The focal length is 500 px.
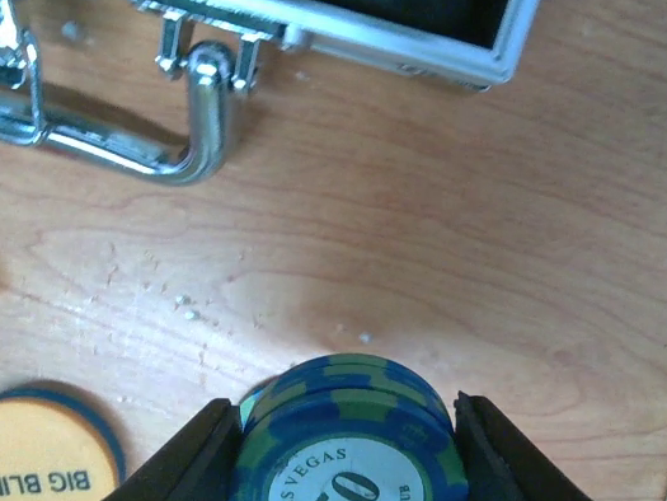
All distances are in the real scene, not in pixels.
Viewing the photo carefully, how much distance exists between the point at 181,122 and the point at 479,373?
0.102m

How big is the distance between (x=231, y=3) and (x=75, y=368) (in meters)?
0.107

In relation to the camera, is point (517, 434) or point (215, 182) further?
point (215, 182)

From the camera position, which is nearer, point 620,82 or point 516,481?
point 516,481

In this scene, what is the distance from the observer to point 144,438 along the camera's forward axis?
14.3 cm

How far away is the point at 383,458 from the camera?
0.258ft

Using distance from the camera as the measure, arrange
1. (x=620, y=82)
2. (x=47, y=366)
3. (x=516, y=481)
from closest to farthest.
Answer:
(x=516, y=481), (x=620, y=82), (x=47, y=366)

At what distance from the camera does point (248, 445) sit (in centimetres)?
7.8

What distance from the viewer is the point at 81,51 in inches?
4.78

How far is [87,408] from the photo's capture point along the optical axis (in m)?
0.141

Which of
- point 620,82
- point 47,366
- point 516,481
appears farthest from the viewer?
point 47,366

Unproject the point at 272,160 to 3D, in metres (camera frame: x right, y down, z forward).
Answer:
(-0.015, -0.022, 0.125)

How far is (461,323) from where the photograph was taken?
0.431 feet

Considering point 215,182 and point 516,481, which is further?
point 215,182

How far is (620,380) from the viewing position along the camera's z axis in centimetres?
13.2

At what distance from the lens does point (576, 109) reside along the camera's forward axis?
0.390 ft

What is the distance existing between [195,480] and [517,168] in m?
0.100

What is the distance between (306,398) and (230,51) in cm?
6.6

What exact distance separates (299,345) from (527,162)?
0.248 ft

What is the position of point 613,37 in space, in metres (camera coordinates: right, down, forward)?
(0.066, -0.050, 0.115)

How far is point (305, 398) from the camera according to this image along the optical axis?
0.078m

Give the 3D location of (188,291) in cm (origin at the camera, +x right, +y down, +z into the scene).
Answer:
(-3.9, 1.1, 13.3)

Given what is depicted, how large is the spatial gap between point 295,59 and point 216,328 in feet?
0.238
